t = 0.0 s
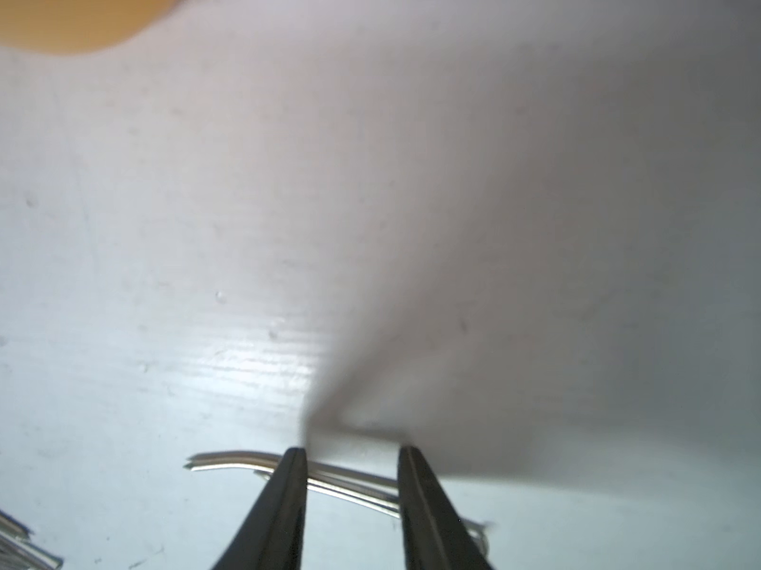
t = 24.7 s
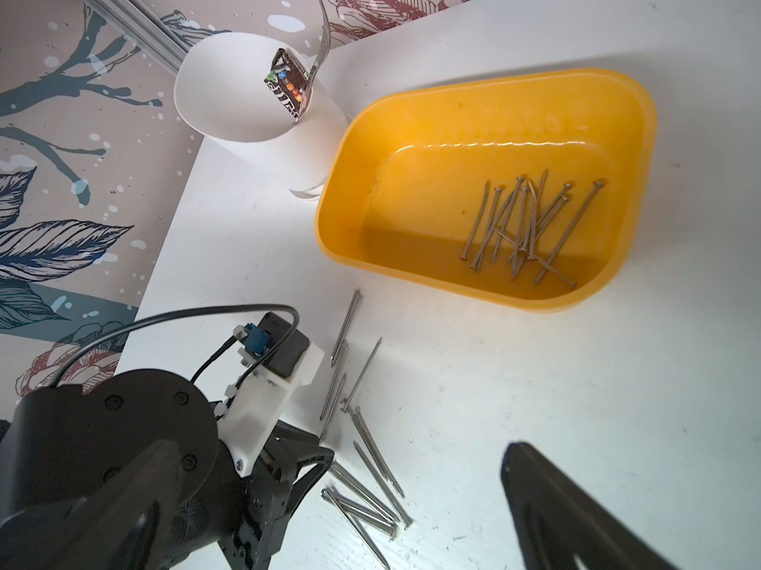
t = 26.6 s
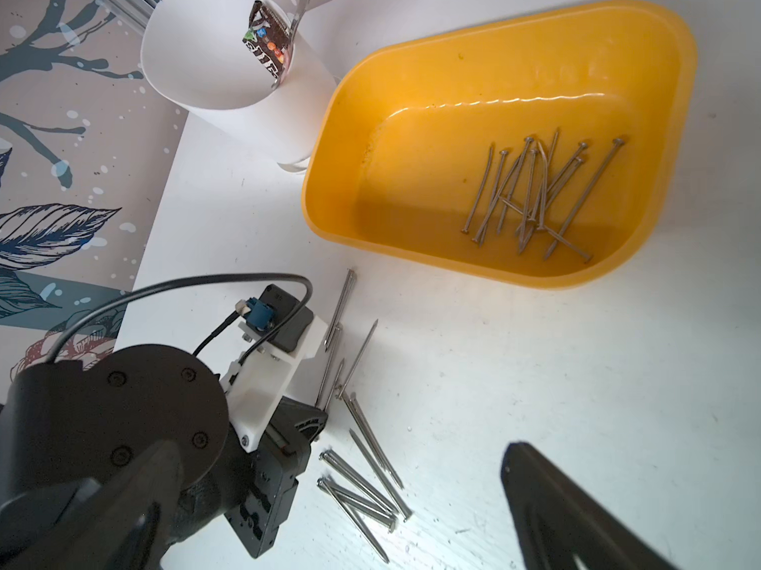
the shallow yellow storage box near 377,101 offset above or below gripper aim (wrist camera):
Up by 0.08 meters.
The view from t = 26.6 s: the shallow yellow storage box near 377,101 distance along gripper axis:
0.30 meters.
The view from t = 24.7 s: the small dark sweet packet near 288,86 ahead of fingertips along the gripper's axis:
0.35 meters.
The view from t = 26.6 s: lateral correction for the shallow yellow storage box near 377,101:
Right.
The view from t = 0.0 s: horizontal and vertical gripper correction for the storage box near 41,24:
Left by 0.07 meters, up by 0.10 meters.
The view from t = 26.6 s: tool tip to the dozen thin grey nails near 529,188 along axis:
0.19 meters.
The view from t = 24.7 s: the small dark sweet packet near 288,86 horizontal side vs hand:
Left.
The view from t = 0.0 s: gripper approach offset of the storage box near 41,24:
0.03 meters.
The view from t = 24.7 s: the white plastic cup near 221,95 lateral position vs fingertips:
Left by 0.13 meters.
